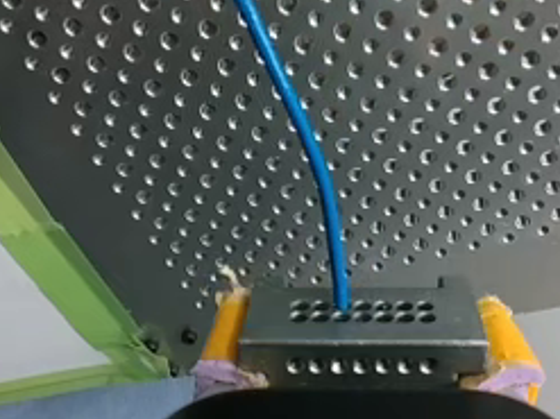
nearer the camera, point (196, 354) or point (175, 62) = Point (175, 62).
nearer the camera, point (12, 352) or point (173, 19) = Point (173, 19).
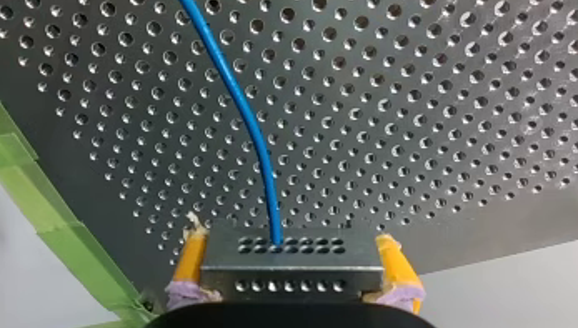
nearer the camera, point (175, 263) or the perforated counter @ (445, 94) = The perforated counter @ (445, 94).
nearer the camera, point (237, 12) or point (52, 242) = Point (237, 12).
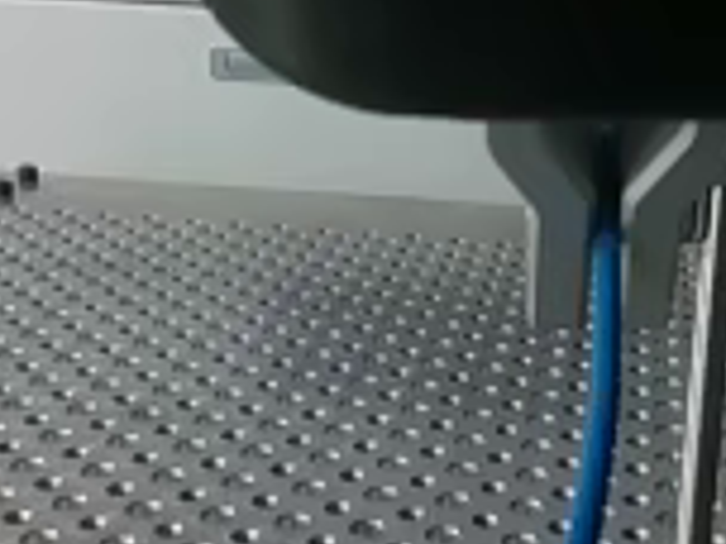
nearer the camera, point (370, 126) or point (327, 269) = Point (327, 269).
nearer the camera, point (709, 345) or point (389, 159) = Point (709, 345).
